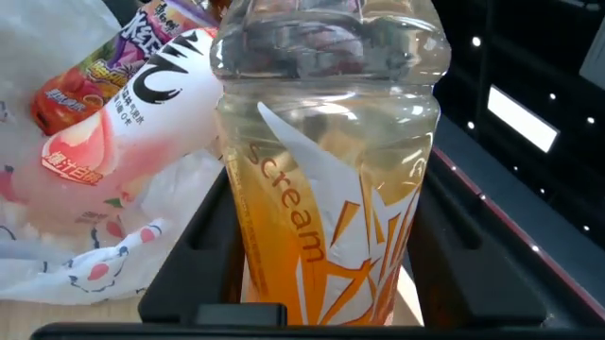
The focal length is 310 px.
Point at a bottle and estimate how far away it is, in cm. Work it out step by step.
Position in the image: (80, 178)
Opposite edges: (105, 106), (157, 172)
Size in the image = √((157 - 105)² + (172 - 106)²) = 84 px
Physical size ≈ 5.2 cm
Distance = focal length × physical size / size in the image = 310 × 5.2 / 84 = 19.2 cm
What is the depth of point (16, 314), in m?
0.163
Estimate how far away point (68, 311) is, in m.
0.186
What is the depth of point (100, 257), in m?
0.178
